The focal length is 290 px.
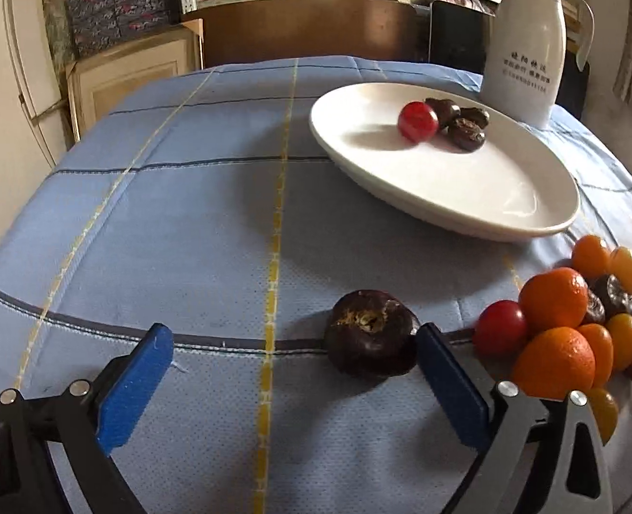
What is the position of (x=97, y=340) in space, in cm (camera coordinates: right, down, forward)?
(-12.2, 5.0, 12.8)

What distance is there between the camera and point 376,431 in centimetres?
11.1

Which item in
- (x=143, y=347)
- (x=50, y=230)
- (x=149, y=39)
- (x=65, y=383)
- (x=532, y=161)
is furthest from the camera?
(x=149, y=39)

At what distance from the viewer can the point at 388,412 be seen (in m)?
0.117

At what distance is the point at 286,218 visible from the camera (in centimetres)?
19.5

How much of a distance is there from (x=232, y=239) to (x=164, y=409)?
0.111m

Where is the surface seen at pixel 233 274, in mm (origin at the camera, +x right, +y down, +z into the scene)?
(-47, 10, 164)

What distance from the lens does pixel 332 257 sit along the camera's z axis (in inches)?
6.85

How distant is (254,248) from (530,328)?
0.548 feet

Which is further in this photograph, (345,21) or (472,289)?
(345,21)

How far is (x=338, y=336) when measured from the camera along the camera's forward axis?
12.3 cm

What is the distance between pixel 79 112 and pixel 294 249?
1336 millimetres

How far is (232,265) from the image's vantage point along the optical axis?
0.169 m

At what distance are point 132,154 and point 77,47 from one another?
1.304 meters

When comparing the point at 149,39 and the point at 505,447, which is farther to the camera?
the point at 149,39

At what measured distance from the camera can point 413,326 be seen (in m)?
0.120

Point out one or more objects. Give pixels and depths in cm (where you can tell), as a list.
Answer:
- red fruit [418,122]: 22.8 cm
- tall white jug [525,44]
- blue checked cloth [200,227]: 18.8 cm
- framed panel [129,69]: 79.6 cm
- white plate [511,197]: 21.1 cm

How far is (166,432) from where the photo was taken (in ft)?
0.341
